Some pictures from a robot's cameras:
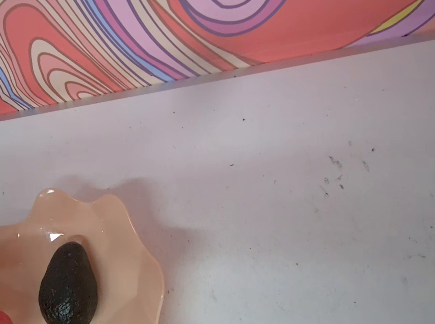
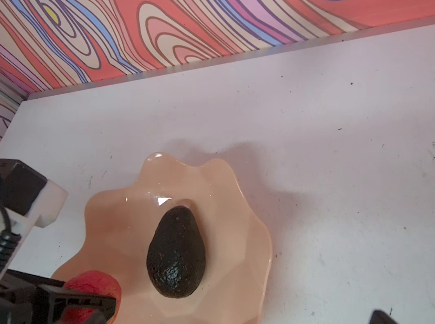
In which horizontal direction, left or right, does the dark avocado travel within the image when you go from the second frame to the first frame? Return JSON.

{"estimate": "left"}

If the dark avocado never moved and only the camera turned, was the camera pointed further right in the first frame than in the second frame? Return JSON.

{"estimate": "yes"}

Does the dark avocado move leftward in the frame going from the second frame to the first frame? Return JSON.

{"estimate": "yes"}

